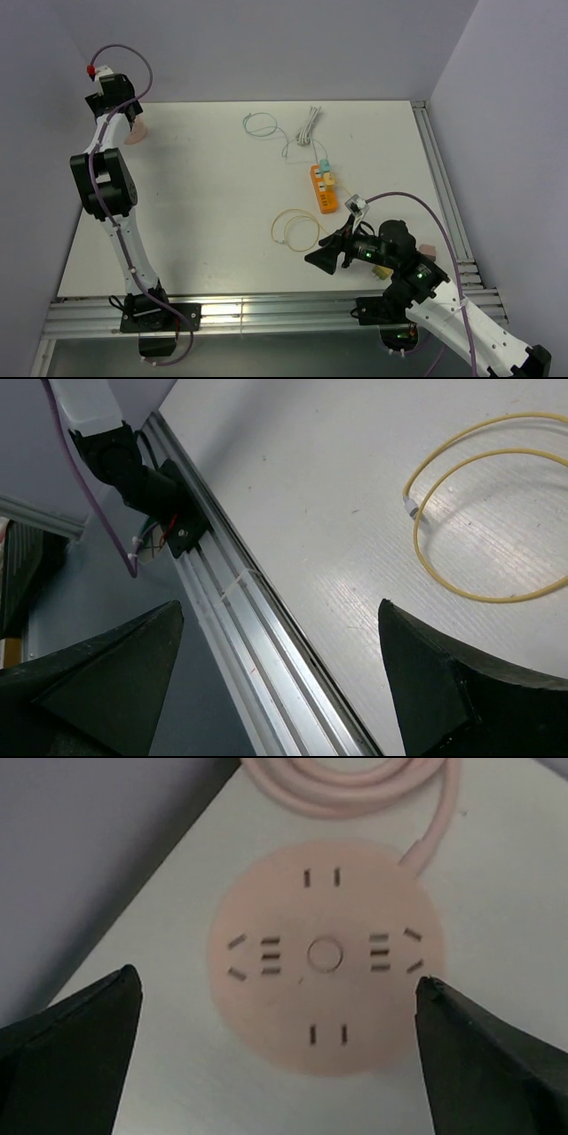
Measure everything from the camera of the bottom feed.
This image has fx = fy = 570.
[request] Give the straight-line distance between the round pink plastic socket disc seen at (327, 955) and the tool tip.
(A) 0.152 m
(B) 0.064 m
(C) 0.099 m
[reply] C
